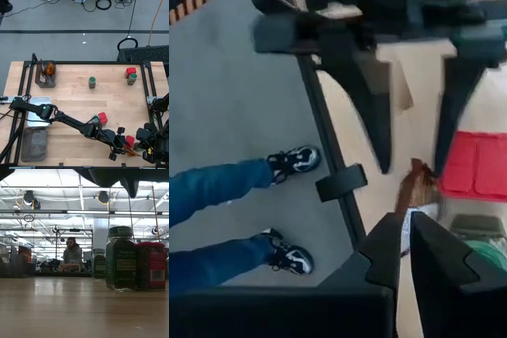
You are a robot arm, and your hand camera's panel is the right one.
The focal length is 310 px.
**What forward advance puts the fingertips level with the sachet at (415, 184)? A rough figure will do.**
Close to 4 in.

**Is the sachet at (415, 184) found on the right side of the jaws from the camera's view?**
Yes

